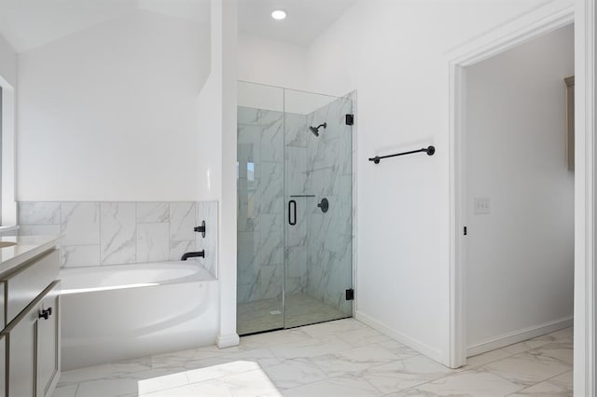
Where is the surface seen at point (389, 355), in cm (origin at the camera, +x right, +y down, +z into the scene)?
(64, 111, 242)

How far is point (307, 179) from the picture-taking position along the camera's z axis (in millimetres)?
3209

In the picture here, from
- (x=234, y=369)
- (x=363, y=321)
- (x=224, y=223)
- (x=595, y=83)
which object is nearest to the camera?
(x=595, y=83)

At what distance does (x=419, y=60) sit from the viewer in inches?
98.0

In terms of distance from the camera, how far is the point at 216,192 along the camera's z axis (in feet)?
8.93

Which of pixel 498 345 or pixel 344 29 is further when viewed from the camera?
pixel 344 29

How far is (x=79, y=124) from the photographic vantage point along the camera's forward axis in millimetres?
3090

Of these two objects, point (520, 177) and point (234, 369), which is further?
point (520, 177)

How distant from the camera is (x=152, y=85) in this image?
334 cm

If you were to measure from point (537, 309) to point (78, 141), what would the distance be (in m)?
4.16

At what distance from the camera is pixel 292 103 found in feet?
10.3

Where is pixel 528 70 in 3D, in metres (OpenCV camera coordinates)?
(1.81, -1.01, 2.70)

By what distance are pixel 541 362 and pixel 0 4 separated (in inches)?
174

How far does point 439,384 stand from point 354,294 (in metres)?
1.26

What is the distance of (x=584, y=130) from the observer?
153cm

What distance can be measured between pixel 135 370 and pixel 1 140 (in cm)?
221

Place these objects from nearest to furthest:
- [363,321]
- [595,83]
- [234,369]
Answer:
1. [595,83]
2. [234,369]
3. [363,321]

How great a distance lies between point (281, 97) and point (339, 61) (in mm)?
845

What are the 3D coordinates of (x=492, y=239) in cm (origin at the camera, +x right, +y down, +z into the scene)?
(143, 31, 253)

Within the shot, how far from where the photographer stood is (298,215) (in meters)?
3.17

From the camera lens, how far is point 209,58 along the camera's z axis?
3.59m

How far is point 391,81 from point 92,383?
2.91 metres

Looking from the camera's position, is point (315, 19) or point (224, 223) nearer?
point (224, 223)
